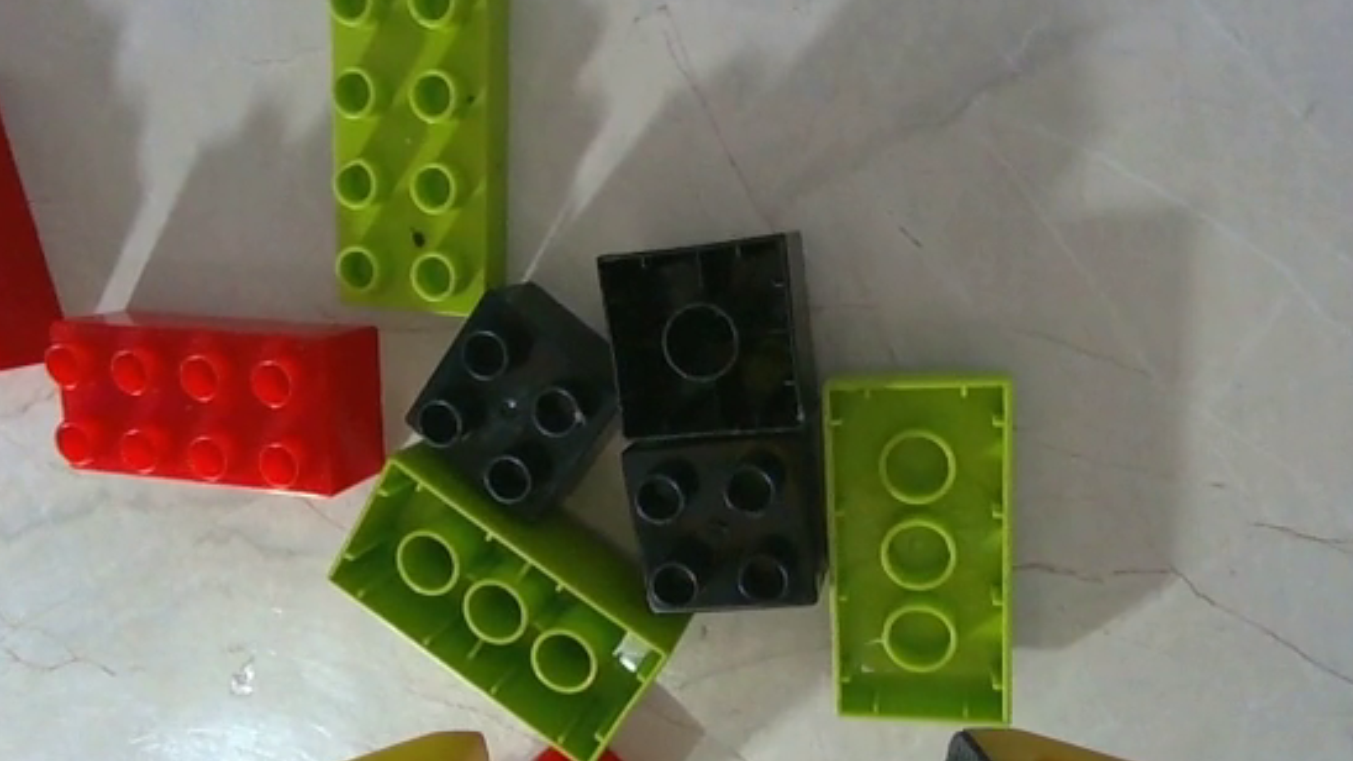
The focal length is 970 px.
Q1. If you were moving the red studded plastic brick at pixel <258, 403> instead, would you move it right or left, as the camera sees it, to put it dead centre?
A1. right

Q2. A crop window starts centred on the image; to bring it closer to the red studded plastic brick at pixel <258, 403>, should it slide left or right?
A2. left

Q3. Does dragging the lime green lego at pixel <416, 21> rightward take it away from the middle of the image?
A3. no

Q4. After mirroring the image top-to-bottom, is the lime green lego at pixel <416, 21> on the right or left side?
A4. left

